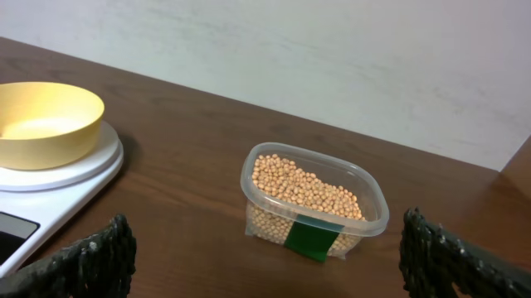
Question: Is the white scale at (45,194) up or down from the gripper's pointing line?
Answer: down

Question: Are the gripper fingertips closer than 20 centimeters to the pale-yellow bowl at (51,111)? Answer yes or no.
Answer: no

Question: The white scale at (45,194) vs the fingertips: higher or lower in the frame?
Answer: higher

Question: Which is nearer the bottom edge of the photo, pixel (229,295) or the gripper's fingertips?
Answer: pixel (229,295)

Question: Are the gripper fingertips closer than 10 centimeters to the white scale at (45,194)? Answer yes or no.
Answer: no

